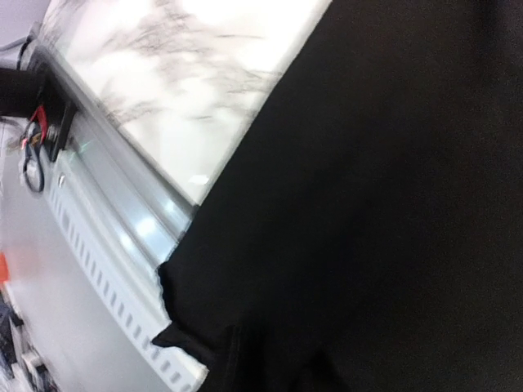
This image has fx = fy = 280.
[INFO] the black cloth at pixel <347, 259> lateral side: Right.
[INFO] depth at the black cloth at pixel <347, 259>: 11 cm.
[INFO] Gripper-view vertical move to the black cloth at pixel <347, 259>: Up.
